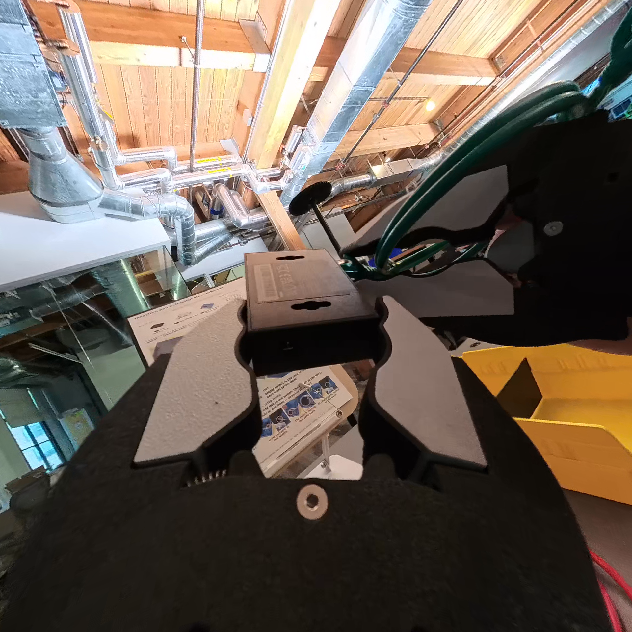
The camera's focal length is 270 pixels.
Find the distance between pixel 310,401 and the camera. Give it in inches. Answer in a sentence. Measured from the camera, pixel 310,401 is 19.7 in away.
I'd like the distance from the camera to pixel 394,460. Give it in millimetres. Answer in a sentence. In this image, the depth of pixel 394,460 is roughly 68 mm.
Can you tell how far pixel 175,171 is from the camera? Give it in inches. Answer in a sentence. Pixel 175,171 has a depth from the camera of 106.7 in.
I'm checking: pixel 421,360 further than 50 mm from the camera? Yes.
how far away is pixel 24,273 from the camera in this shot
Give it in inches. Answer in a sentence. From the lens, pixel 24,273 is about 84.5 in away.
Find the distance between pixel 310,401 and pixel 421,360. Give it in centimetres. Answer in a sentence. A straight line from pixel 310,401 to pixel 421,360 would be 43.9 cm long.
